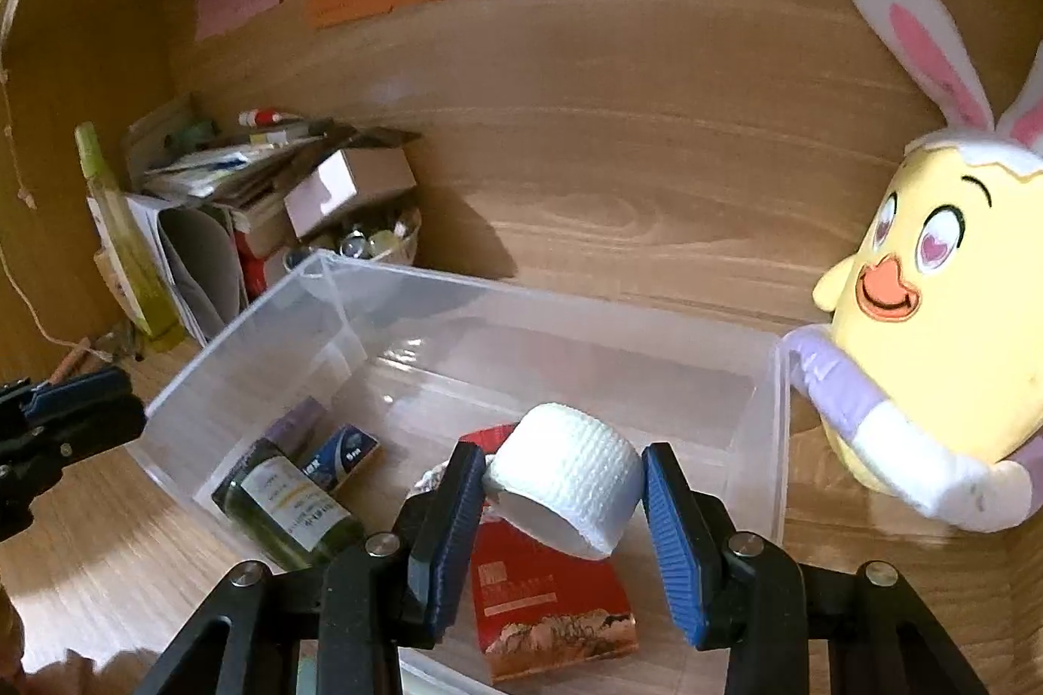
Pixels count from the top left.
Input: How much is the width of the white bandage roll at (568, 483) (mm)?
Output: Somewhere near 36 mm.
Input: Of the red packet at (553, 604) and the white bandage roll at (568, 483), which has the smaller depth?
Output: Going with the white bandage roll.
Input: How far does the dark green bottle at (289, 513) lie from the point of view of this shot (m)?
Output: Its depth is about 0.154 m.
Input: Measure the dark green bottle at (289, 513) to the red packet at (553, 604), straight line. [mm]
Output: It's about 108 mm.
